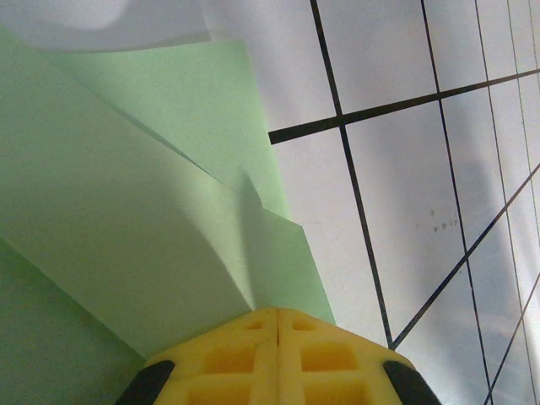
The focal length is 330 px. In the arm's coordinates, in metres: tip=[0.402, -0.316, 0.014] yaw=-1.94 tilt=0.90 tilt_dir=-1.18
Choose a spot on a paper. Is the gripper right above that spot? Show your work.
Paper: pixel (133, 231)
Spot straight below the gripper: (260, 322)
Gap right in the image ≈ -0.039 m
Gap up in the image ≈ 0.026 m
Image right, in the arm's axes = (cos(yaw), sin(yaw)) = (cos(-1.94), sin(-1.94)) = (-0.361, -0.933)
Image up, in the arm's axes = (-sin(yaw), cos(yaw)) = (0.933, -0.361)
Move = gap right × image right + gap up × image up = -0.039 × (-0.361, -0.933) + 0.026 × (0.933, -0.361) = (0.038, 0.027) m
New position = tip + move = (0.402, -0.316) + (0.038, 0.027) = (0.440, -0.289) m
Length of the move = √(0.038² + 0.027²) = 0.047 m
Lined up (within 0.02 m)? 0.047 ≥ 0.02, so no
